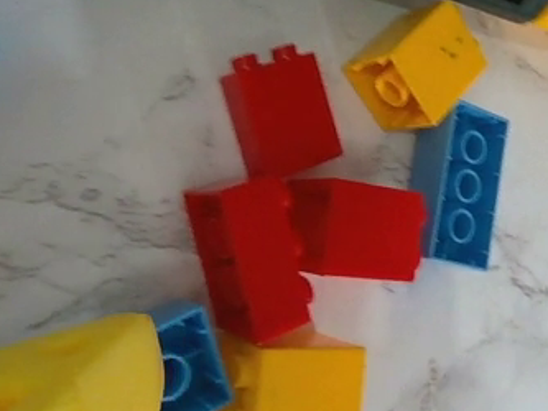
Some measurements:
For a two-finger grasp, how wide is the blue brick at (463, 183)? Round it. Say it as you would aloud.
four centimetres

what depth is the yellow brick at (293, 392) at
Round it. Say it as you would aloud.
twenty centimetres

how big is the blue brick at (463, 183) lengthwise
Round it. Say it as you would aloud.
six centimetres

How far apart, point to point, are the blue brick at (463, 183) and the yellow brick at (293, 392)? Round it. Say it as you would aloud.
eleven centimetres

